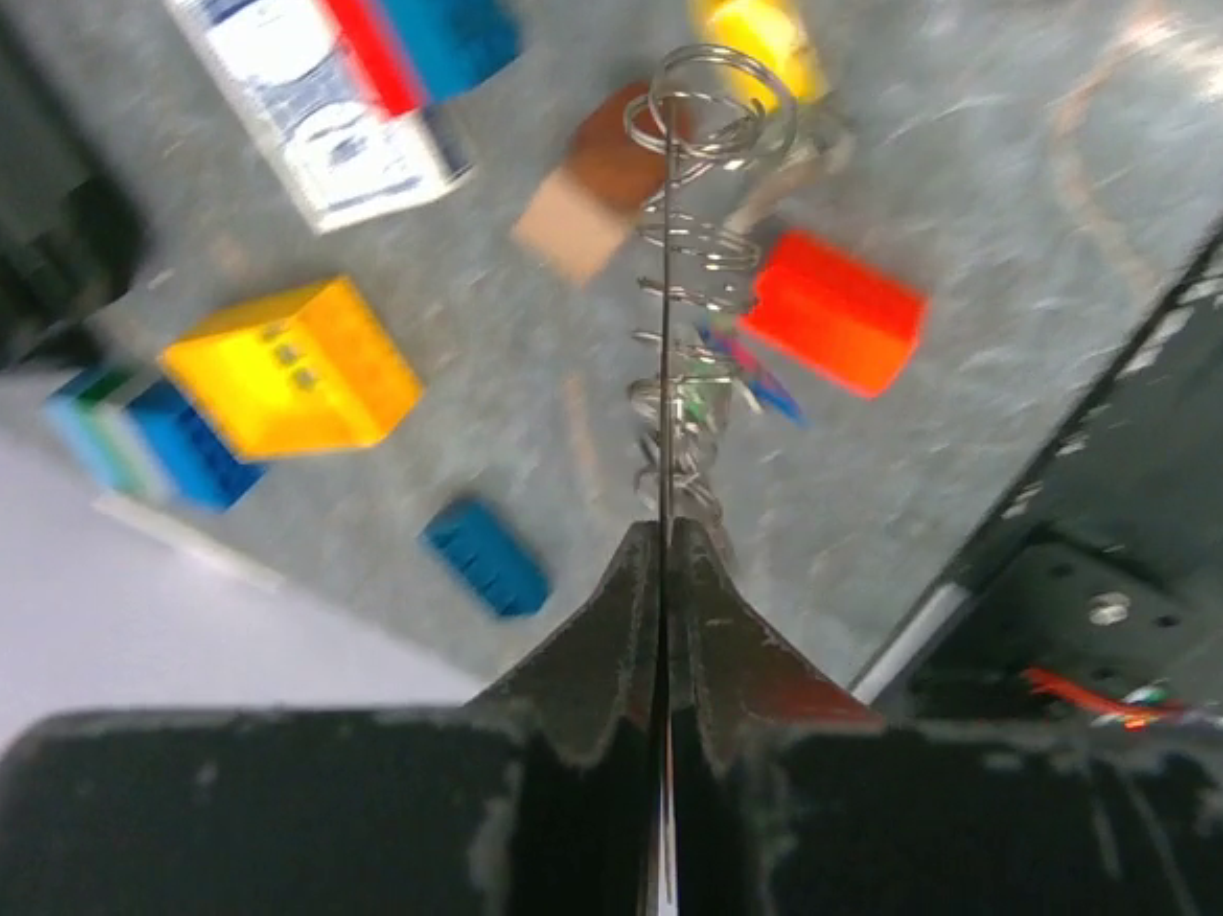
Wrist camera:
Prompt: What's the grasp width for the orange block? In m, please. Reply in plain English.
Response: Around 0.050 m, I'd say.

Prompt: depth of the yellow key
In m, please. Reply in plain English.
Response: 0.239 m.

